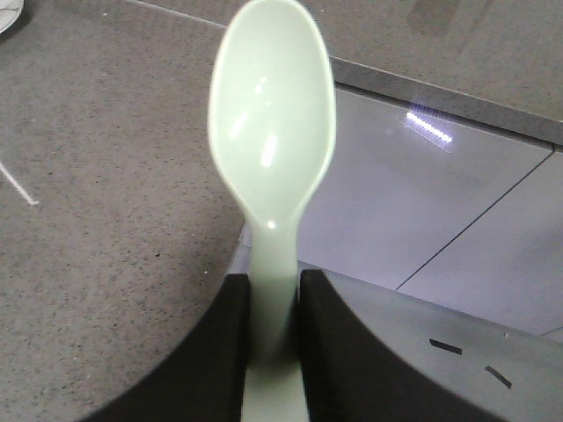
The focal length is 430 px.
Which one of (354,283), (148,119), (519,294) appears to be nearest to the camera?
(148,119)

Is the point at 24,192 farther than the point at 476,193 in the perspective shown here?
No

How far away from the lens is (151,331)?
0.392 meters

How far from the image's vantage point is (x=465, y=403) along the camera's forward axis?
6.3cm

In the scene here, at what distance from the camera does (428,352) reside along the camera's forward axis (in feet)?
4.056

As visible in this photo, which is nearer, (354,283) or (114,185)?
(114,185)

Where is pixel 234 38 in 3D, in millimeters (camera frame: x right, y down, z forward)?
(-12, -48, 136)

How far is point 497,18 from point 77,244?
2.291 ft

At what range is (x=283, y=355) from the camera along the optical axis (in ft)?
0.367

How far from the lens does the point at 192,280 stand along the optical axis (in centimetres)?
42.1

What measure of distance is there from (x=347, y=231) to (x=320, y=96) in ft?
2.970

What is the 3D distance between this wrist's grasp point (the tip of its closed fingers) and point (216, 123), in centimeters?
5.4

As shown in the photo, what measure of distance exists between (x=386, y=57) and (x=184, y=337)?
46.6 centimetres

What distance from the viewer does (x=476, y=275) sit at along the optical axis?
1031 millimetres

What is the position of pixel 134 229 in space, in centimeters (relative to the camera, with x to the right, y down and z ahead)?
(-13.9, 3.8, 44.2)

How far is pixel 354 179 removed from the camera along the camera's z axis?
842 millimetres

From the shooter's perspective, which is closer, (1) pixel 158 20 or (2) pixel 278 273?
(2) pixel 278 273

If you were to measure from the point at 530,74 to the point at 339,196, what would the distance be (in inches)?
15.72

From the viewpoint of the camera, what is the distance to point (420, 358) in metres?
1.225

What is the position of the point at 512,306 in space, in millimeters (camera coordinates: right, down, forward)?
(617, 296, 1125)

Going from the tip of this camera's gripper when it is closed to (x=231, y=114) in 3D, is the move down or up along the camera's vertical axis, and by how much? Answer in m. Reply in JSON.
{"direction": "up", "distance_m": 0.053}

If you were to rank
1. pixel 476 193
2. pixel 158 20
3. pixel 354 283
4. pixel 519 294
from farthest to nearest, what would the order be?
1. pixel 354 283
2. pixel 519 294
3. pixel 476 193
4. pixel 158 20

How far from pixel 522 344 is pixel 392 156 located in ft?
3.121

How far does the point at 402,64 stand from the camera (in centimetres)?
62.2

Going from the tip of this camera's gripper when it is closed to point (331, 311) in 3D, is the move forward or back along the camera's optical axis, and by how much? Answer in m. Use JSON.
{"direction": "back", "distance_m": 0.027}

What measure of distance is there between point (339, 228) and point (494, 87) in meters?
0.482

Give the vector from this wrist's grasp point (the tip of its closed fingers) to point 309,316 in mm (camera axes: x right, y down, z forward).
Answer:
(8, -2, -24)
